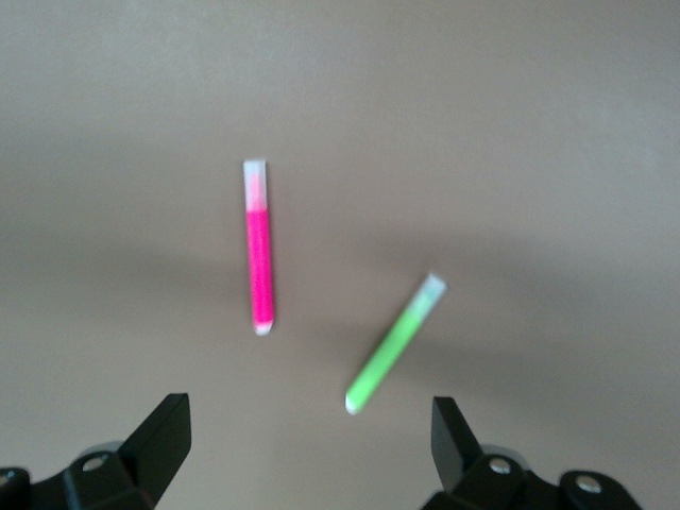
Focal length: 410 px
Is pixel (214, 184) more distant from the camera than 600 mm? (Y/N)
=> N
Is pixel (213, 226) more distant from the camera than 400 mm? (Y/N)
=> N
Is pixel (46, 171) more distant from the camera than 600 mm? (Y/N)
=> N
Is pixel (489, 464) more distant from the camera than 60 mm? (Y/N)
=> Y
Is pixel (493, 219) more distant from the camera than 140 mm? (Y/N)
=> Y
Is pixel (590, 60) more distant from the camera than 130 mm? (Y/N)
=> Y
